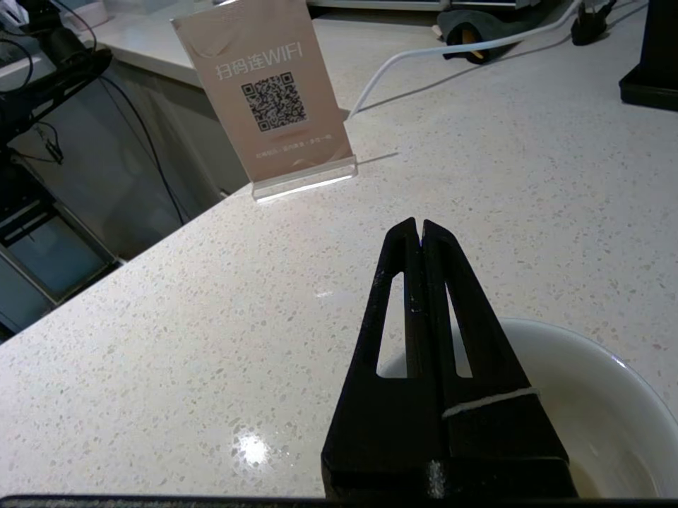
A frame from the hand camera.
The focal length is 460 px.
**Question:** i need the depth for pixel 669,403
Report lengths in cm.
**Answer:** 20.3 cm

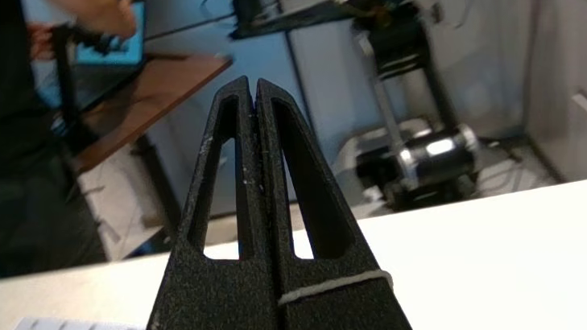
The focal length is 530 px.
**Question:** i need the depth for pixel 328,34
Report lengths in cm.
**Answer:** 174.3 cm

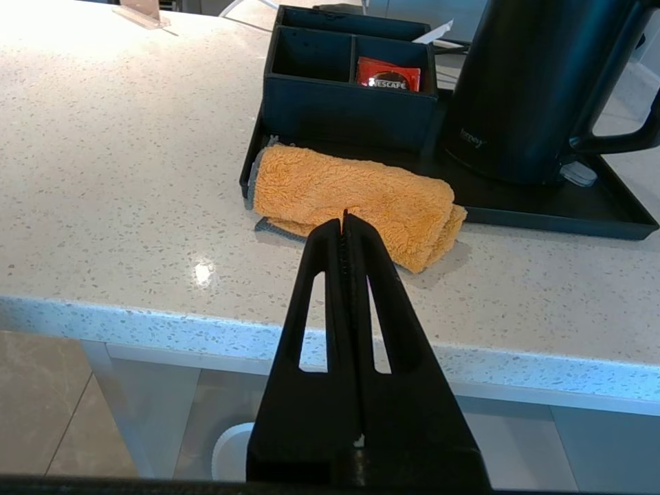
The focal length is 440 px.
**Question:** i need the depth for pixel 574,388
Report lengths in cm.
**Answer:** 31.4 cm

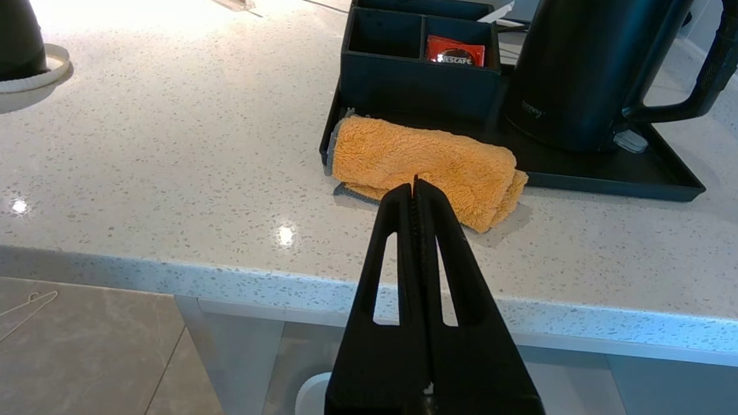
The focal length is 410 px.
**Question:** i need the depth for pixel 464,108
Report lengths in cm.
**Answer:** 43.1 cm

